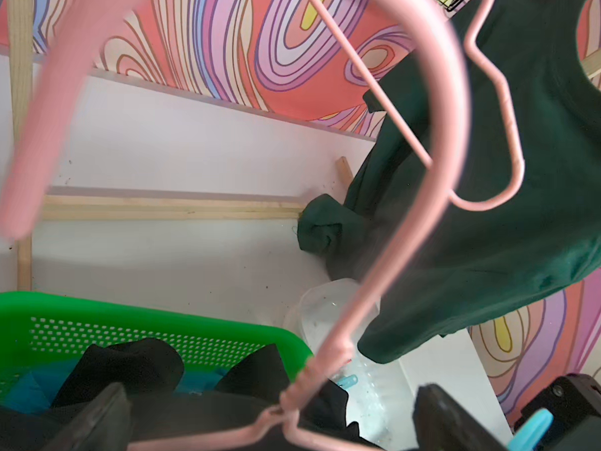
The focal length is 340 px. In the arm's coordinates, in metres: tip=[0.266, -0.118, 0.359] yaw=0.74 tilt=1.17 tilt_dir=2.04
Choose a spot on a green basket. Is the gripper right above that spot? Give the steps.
Green basket: pixel (8, 333)
Where the gripper would land: (89, 450)
Gap right in the picture ≈ -0.096 m
Gap up in the picture ≈ 0.076 m
Picture right, in the arm's axes = (cos(yaw), sin(yaw)) = (cos(0.74), sin(0.74)) = (0.738, 0.674)
Picture up, in the arm's axes = (-sin(yaw), cos(yaw)) = (-0.674, 0.738)
Move = gap right × picture right + gap up × picture up = -0.096 × (0.738, 0.674) + 0.076 × (-0.674, 0.738) = (-0.122, -0.009) m
Goal = tip + move = (0.266, -0.118) + (-0.122, -0.009) = (0.144, -0.127) m
Distance to move = √((-0.122)² + (-0.009)²) = 0.122 m
Lined up (within 0.02 m)? 0.122 ≥ 0.02, so no
